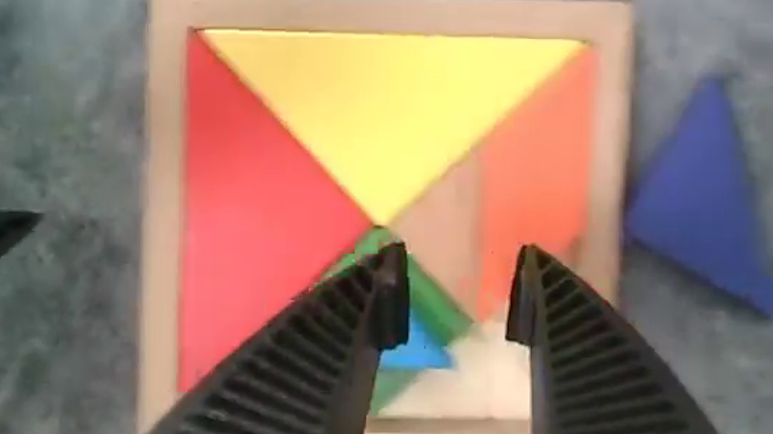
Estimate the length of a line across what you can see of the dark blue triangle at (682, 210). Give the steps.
Actual size ~ 3.4 cm
Endpoints: (624, 224), (755, 193)
Size in pixels = sqrt((755 - 624)**2 + (224 - 193)**2) = 135 px
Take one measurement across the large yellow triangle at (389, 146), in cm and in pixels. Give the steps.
Actual size ~ 4.8 cm
Endpoints: (387, 221), (393, 35)
Size in pixels = sqrt((393 - 387)**2 + (221 - 35)**2) = 186 px
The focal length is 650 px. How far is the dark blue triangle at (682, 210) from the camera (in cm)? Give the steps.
Distance from the camera = focal length * actual size / size in pixels = 650 * 3.4 / 135 = 16.4 cm
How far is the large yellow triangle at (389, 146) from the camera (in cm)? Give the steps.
Distance from the camera = focal length * actual size / size in pixels = 650 * 4.8 / 186 = 16.8 cm
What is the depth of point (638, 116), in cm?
17.4
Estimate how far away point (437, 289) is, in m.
0.169
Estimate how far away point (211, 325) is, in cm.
17.0
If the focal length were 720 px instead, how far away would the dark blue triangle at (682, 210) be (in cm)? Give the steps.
Distance from the camera = focal length * actual size / size in pixels = 720 * 3.4 / 135 = 18.1 cm
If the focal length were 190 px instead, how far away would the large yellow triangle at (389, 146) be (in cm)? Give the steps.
Distance from the camera = focal length * actual size / size in pixels = 190 * 4.8 / 186 = 4.9 cm
